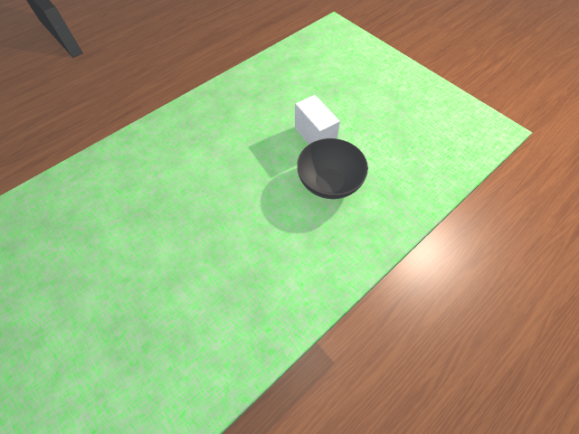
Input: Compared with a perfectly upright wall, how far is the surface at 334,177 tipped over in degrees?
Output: 90
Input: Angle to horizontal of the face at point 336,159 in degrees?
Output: 39
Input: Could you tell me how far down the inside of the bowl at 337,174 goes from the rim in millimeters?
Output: 51
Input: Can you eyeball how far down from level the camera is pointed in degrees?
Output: 61
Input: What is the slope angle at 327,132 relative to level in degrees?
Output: 89
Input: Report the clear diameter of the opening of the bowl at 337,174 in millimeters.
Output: 136
